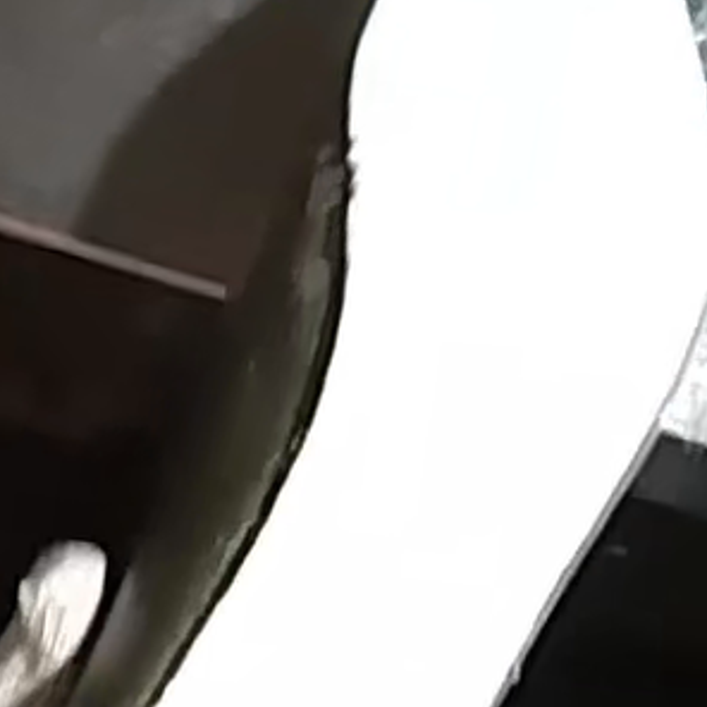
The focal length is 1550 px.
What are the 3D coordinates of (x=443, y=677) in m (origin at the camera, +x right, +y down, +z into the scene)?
(0.016, 0.057, 0.270)

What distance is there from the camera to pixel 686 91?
33.6 cm

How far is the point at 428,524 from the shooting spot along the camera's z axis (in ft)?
0.909

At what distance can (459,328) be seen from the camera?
29.0 centimetres

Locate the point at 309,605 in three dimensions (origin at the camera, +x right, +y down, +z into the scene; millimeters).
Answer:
(-8, 44, 267)

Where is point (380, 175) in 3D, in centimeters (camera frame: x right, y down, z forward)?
(0.5, -3.3, 29.2)

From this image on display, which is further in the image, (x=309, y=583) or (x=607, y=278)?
(x=607, y=278)

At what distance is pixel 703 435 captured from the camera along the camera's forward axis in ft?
1.147

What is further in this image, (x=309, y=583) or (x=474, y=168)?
(x=474, y=168)

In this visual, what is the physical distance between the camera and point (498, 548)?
27.9cm

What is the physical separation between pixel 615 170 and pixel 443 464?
7.8cm

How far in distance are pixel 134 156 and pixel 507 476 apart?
0.444ft

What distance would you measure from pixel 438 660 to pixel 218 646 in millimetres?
39

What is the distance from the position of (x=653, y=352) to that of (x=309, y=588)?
0.276 feet

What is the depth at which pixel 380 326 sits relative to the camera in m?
0.284

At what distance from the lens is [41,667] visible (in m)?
0.283

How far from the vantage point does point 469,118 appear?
12.26 inches

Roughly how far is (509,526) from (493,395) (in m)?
0.025

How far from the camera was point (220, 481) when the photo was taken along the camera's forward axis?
283mm

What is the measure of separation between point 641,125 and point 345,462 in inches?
4.08

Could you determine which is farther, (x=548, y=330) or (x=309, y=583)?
(x=548, y=330)
